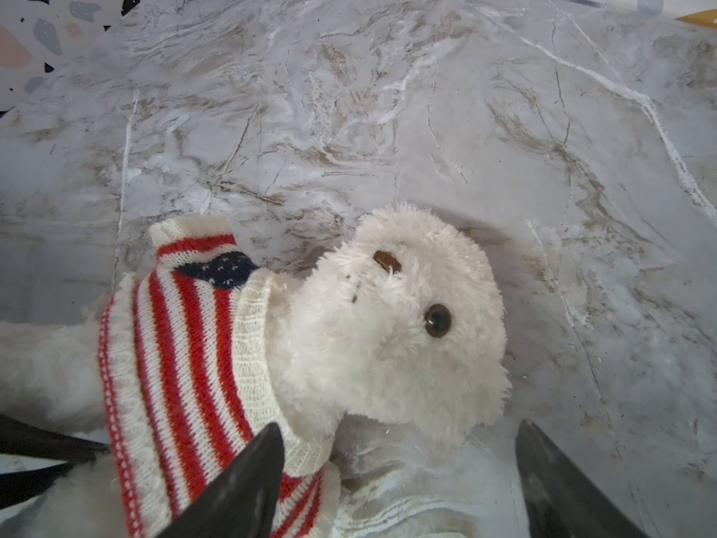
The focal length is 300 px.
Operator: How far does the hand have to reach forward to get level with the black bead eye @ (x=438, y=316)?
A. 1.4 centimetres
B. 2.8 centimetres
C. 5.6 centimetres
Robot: C.
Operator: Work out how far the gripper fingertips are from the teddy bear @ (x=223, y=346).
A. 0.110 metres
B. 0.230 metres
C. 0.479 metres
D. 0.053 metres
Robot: A.
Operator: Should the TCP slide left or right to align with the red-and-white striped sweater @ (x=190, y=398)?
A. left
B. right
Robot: A.
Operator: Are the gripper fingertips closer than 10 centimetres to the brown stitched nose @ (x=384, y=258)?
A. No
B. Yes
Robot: B.
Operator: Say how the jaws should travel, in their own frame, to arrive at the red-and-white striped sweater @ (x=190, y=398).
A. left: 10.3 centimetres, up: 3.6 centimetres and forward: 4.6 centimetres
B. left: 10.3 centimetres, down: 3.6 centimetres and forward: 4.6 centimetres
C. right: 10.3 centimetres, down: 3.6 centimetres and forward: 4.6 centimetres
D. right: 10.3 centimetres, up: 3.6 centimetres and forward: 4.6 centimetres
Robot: B.
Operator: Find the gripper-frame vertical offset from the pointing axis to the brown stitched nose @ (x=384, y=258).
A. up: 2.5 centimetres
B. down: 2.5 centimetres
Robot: A.
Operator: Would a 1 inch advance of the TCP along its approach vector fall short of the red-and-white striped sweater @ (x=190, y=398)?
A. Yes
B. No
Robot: A.
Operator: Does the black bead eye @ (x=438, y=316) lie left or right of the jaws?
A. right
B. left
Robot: A.
